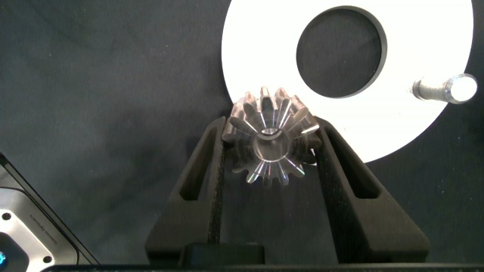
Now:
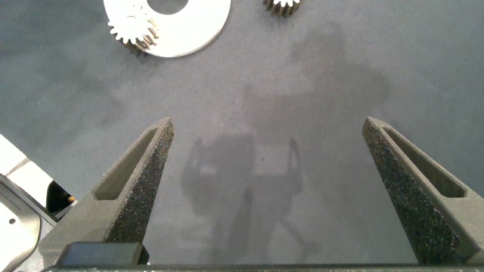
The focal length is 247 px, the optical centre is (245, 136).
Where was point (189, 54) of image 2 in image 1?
hidden
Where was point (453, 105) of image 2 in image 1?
out of view
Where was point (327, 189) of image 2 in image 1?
out of view
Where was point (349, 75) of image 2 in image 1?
out of view
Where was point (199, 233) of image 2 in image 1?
out of view
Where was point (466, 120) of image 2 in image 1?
out of view
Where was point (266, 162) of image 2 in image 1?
out of view
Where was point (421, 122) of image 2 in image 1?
out of view
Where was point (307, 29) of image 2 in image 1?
out of view
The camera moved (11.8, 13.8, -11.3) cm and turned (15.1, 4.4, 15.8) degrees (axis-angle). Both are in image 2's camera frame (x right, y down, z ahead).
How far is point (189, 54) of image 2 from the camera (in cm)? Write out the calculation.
Match in image 1: hidden, so can't triangulate
Depth by eye: about 27.4 cm
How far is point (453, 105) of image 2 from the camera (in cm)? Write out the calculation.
Match in image 1: out of view, so can't triangulate
Depth by eye: about 28.1 cm
